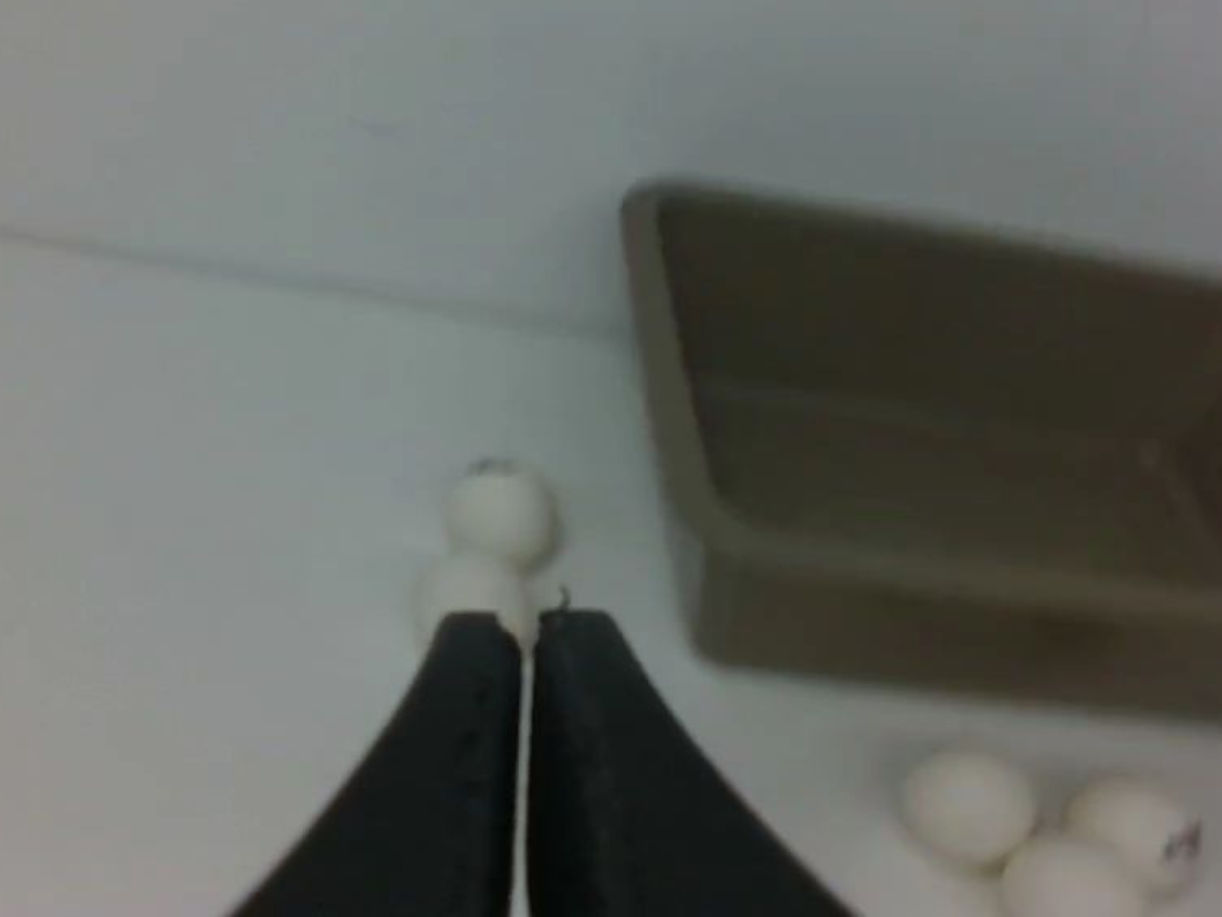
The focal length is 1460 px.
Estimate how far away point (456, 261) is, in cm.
61.4
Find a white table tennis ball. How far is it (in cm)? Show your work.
Location: (970, 801)
Endpoints: (927, 846), (1009, 764)
Size in the image = sqrt((1009 - 927)**2 + (846 - 764)**2) = 116 px
Actual size ~ 3.7 cm
Depth = focal length * actual size / size in the image = 1460 * 3.7 / 116 = 46.6 cm
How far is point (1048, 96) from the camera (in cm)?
57.2
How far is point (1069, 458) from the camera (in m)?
0.660
